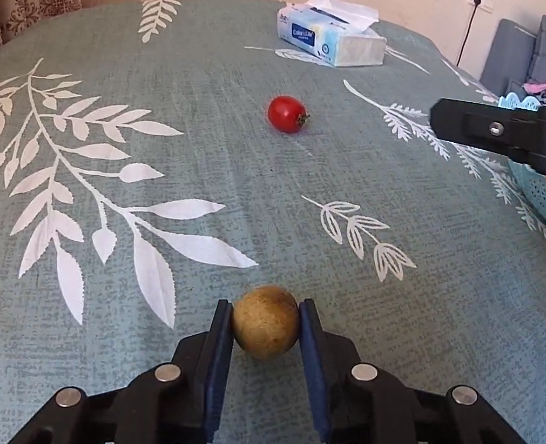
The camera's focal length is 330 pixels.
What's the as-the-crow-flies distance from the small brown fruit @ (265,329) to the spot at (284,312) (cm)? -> 0.9 cm.
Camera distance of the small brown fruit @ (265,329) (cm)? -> 10.5 cm.
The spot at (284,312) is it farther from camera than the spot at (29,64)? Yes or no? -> No.
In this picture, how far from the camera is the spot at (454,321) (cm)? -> 15.1 cm.
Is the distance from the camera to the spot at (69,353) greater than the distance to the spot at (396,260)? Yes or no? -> No.
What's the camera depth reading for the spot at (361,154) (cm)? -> 24.5 cm.
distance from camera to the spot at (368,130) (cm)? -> 27.1 cm.
